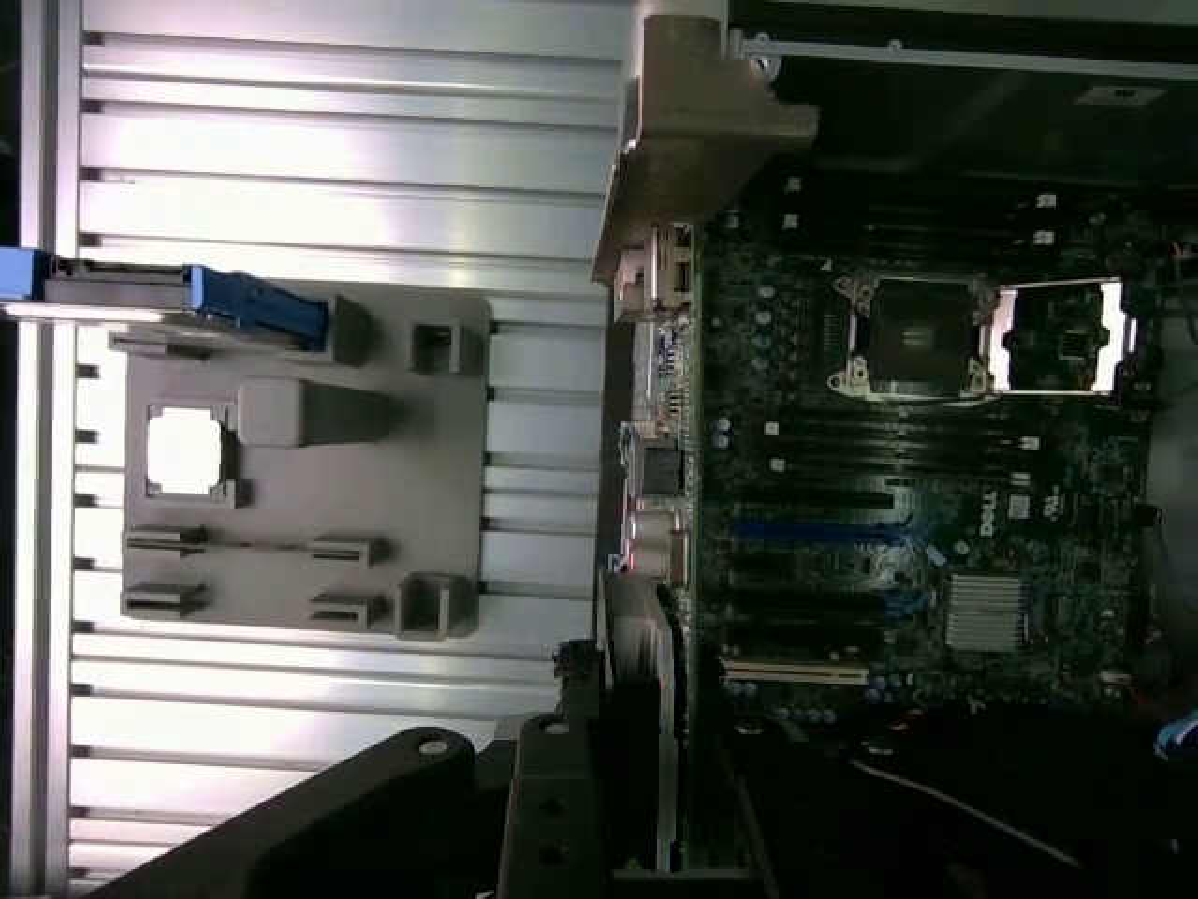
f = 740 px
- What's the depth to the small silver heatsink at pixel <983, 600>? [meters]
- 0.429 m
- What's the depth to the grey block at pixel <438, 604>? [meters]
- 0.431 m
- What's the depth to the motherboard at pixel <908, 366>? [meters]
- 0.424 m
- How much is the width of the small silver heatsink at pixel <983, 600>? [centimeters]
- 4.4 cm
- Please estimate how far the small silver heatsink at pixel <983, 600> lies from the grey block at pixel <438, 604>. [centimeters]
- 31.9 cm
